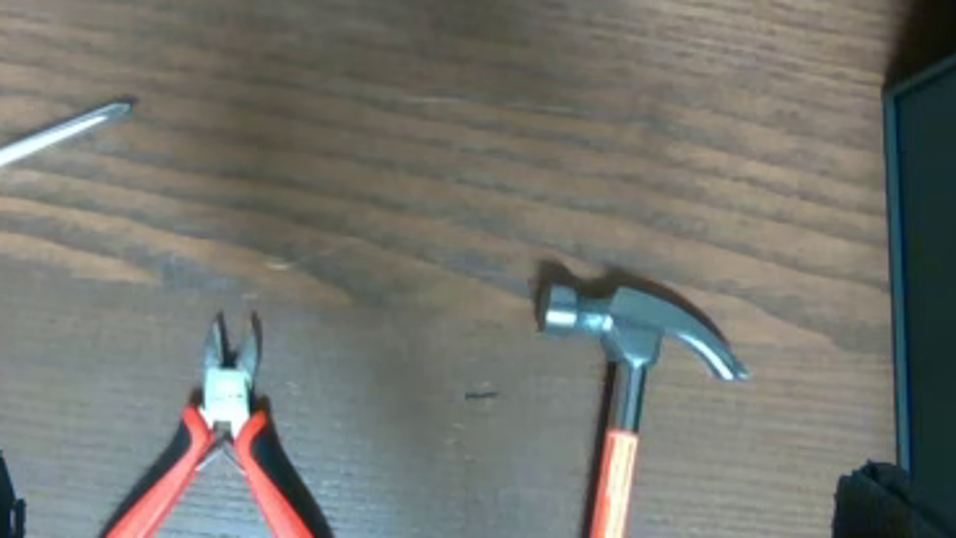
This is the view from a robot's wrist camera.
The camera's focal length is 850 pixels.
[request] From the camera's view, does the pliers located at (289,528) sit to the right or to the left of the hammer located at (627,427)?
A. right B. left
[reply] B. left
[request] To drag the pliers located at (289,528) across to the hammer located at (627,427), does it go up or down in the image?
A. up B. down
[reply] A. up
